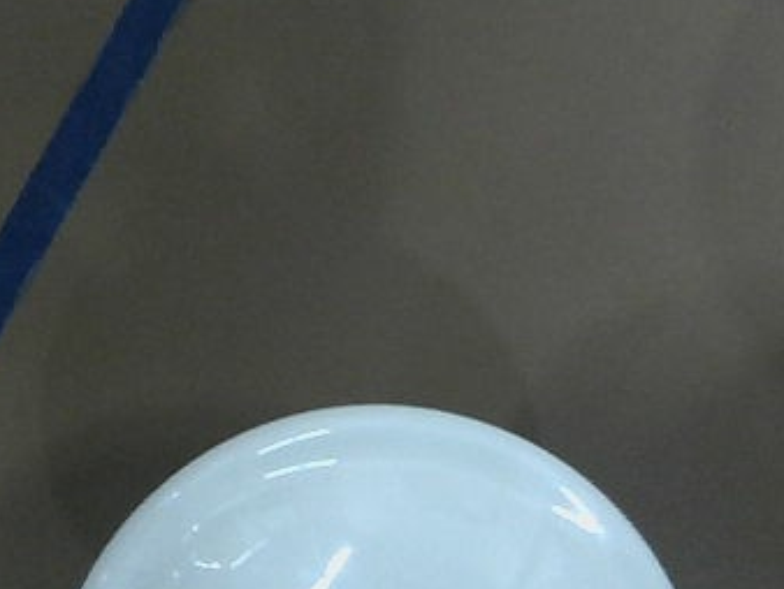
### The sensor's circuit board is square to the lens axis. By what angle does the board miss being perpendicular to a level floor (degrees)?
80

